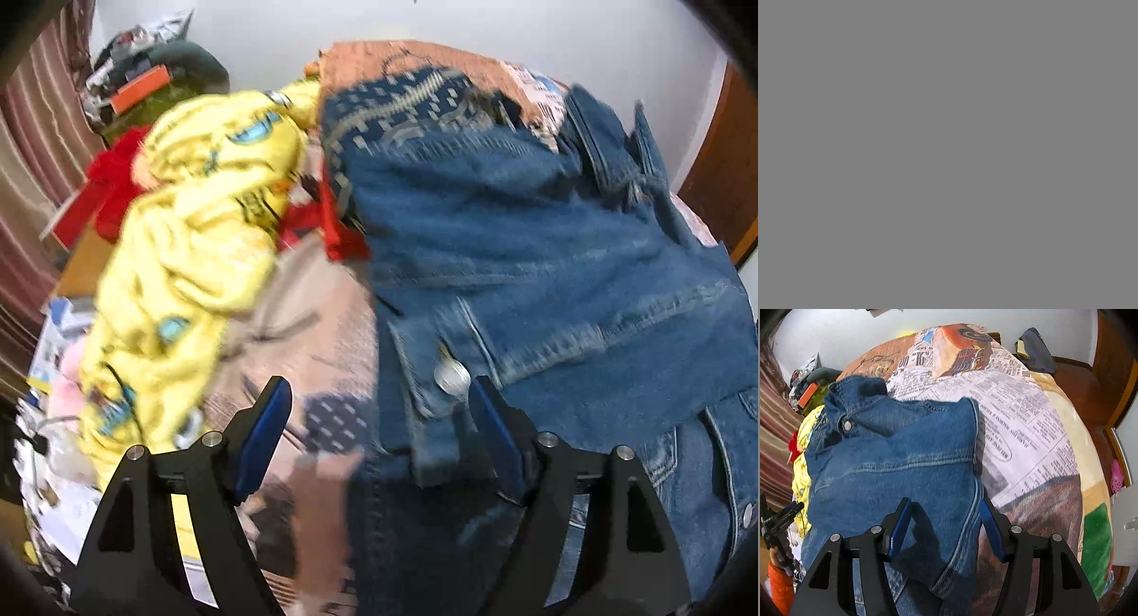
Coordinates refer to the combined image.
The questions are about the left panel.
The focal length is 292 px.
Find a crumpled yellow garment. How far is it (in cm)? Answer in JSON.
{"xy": [199, 228], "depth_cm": 23.4}
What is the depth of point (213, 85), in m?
1.014
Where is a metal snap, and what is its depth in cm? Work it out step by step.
Location: (451, 374)
Edges: (445, 393), (461, 364)
Size in the image = √((461 - 445)² + (393 - 364)²) = 33 px
True size ≈ 1.7 cm
Distance = focal length · true size / size in the image = 292 · 1.7 / 33 = 15.0 cm
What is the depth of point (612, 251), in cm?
16.3
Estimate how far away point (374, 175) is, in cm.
17.9
